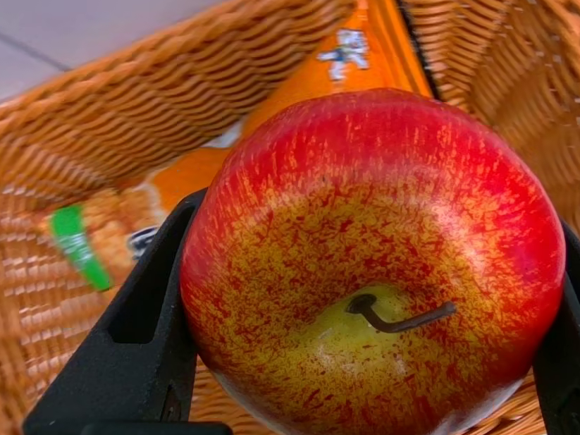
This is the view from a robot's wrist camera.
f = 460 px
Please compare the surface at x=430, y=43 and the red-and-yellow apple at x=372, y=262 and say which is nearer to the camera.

the red-and-yellow apple at x=372, y=262

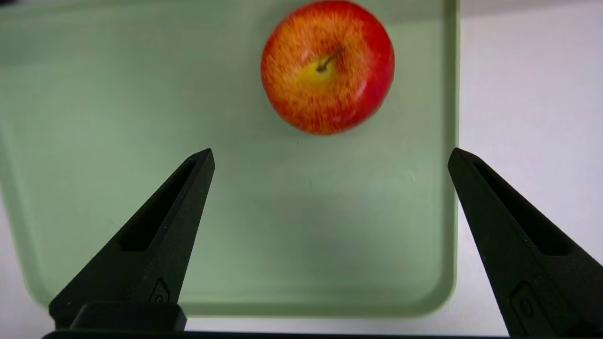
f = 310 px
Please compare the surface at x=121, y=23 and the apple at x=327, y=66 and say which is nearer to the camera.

the apple at x=327, y=66

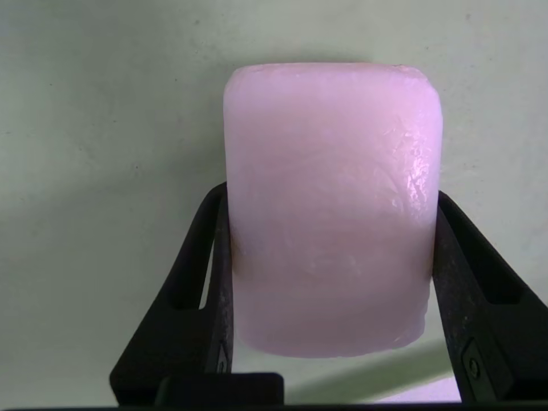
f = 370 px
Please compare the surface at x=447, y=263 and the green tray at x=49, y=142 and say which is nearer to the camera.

the surface at x=447, y=263

